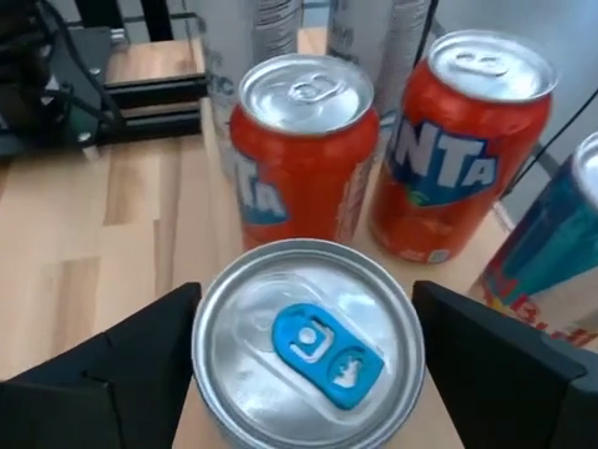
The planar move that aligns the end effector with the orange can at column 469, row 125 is 7.1 cm right and 3.6 cm up.
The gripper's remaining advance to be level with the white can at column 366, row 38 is 15.4 cm.
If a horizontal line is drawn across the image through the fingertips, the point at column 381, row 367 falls below it.
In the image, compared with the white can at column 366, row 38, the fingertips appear lower.
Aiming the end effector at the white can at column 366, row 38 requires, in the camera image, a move up.
